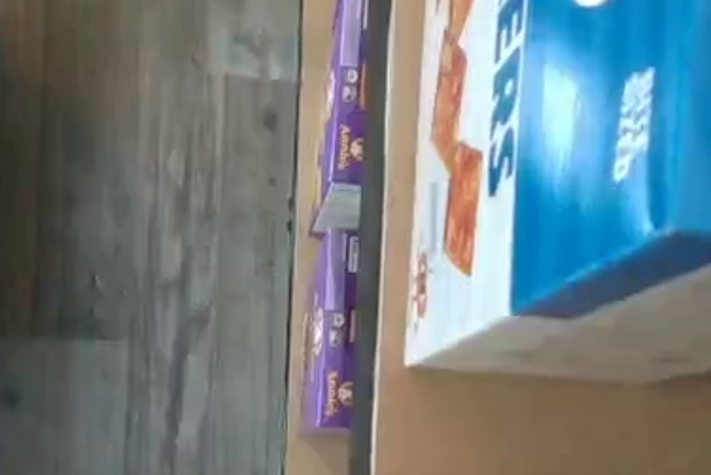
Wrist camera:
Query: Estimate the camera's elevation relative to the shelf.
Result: 32.7 centimeters.
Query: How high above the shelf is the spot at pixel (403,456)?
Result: 0.0 centimeters.
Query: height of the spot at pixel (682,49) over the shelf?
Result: 20.7 centimeters.
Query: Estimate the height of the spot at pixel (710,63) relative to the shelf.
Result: 21.1 centimeters.
